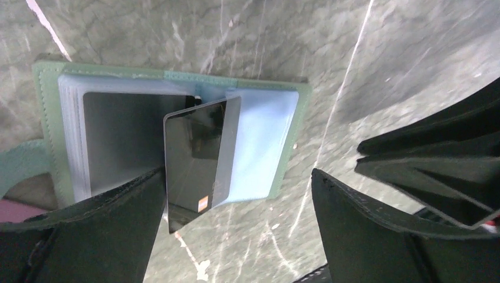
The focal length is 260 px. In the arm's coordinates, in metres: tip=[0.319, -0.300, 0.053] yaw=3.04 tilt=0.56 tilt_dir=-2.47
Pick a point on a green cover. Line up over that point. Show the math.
Green cover: at (47, 70)
Going straight down, the gripper lands at: (226, 154)
Gap right in the image: about -0.083 m
Gap up in the image: about 0.059 m
Image right, in the arm's axes = (cos(yaw), sin(yaw)) = (cos(3.04), sin(3.04)) = (-0.995, 0.101)
Image up, in the arm's axes = (-sin(yaw), cos(yaw)) = (-0.101, -0.995)
Move = gap right * image right + gap up * image up = -0.083 * (-0.995, 0.101) + 0.059 * (-0.101, -0.995) = (0.077, -0.067) m
Target = tip + move = (0.319, -0.300) + (0.077, -0.067) = (0.396, -0.367) m
Length of the move = sqrt(0.077^2 + (-0.067)^2) = 0.102 m
Lined up before moving (within 0.02 m)? 0.102 >= 0.02, so no
